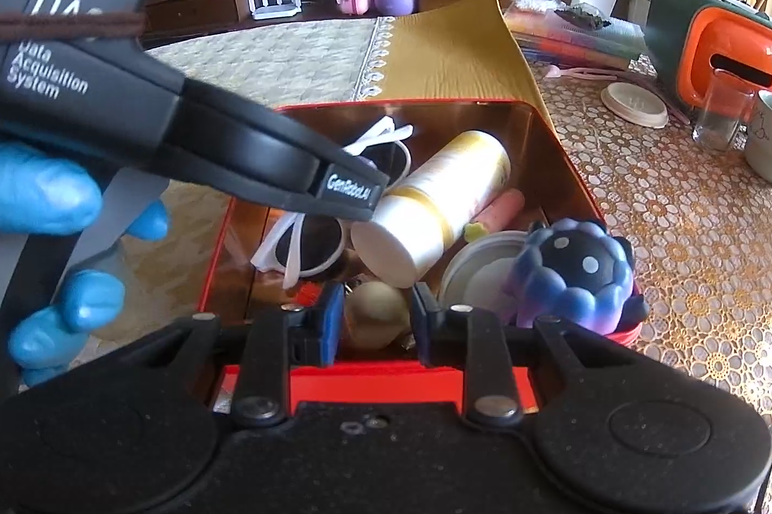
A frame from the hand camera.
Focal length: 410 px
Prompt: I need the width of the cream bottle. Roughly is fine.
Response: Approx. 0.04 m.

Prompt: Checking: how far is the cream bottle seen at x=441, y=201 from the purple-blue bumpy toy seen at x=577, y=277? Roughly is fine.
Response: Approx. 0.09 m.

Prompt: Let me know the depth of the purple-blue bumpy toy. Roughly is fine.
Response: Approx. 0.13 m.

